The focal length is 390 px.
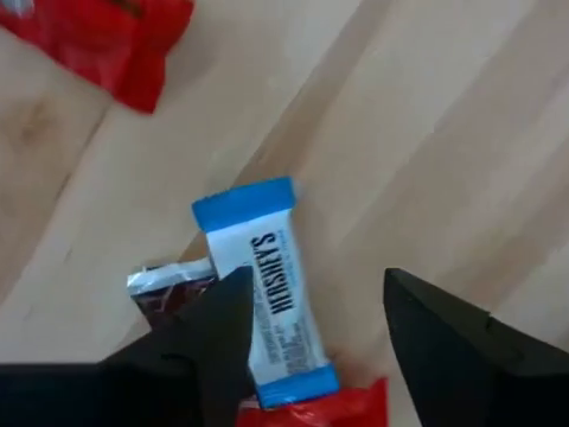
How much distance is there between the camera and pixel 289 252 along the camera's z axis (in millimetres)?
142

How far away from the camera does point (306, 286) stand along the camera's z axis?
15.9 cm

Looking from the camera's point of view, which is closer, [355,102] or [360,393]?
[355,102]

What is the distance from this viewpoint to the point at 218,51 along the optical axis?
0.12 m

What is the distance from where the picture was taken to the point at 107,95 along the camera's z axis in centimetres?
12.4

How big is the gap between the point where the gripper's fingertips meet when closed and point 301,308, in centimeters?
4.5

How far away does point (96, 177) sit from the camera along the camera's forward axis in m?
0.13

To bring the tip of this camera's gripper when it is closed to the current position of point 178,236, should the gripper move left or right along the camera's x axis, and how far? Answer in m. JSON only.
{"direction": "left", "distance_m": 0.050}

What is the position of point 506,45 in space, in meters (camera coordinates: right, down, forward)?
(0.077, -0.058, 0.133)

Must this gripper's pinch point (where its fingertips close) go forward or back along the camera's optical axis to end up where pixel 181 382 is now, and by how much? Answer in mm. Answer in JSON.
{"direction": "back", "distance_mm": 58}

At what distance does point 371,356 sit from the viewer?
0.579 ft

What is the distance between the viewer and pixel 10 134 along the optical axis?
0.408 feet

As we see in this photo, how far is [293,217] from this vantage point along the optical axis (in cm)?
14.7

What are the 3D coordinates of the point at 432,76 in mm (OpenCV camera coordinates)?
(52, -48, 134)

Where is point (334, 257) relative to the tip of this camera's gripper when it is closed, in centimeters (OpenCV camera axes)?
(1.0, -0.2, 4.6)

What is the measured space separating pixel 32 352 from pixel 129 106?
0.11 m

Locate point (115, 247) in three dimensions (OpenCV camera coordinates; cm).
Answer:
(-6.3, 1.3, 14.3)

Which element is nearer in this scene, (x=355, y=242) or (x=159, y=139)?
(x=159, y=139)

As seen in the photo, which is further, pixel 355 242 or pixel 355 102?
pixel 355 242

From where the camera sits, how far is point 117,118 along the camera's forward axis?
0.415 ft

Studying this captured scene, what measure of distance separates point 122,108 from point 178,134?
0.02 m

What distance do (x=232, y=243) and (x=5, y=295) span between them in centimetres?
9.1

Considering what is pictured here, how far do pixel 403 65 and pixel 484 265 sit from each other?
0.09m

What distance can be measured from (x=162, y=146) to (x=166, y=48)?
0.103 feet

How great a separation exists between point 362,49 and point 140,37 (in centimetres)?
7.0
